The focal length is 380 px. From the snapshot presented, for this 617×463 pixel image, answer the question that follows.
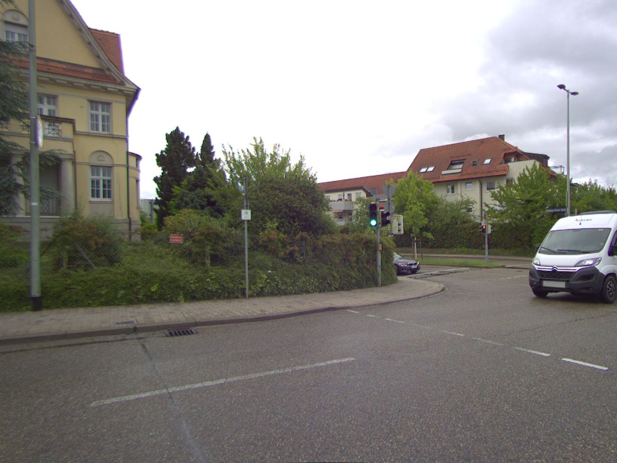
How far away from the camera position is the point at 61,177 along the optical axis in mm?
17947

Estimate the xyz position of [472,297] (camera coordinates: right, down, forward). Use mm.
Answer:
(4591, 1786, 10378)

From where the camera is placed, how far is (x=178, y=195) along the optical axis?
1966 cm

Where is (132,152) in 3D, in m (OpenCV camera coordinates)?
(-11.56, -5.00, 25.80)

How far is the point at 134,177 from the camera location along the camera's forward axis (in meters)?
27.0

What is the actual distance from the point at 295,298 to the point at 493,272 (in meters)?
14.5

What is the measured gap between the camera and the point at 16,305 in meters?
7.80

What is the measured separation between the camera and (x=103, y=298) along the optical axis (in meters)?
8.44

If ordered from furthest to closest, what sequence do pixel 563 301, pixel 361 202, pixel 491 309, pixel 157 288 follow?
pixel 361 202, pixel 563 301, pixel 157 288, pixel 491 309

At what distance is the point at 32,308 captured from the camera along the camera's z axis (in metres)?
7.77

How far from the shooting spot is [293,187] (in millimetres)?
12365

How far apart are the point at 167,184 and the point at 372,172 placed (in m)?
45.4

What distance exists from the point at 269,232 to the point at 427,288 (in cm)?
575

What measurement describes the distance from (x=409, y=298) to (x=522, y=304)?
9.25 ft

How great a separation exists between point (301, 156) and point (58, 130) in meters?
12.4

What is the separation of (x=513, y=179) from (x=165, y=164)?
37688mm

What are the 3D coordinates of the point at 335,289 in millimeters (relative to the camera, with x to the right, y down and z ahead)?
(840, 1712, 11531)

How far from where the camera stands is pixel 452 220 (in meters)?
41.9

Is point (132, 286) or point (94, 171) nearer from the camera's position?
point (132, 286)

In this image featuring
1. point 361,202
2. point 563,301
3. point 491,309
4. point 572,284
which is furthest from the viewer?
point 361,202

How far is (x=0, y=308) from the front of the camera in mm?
7714

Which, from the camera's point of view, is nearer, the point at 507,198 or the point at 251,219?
the point at 251,219

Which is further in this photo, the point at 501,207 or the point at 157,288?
the point at 501,207
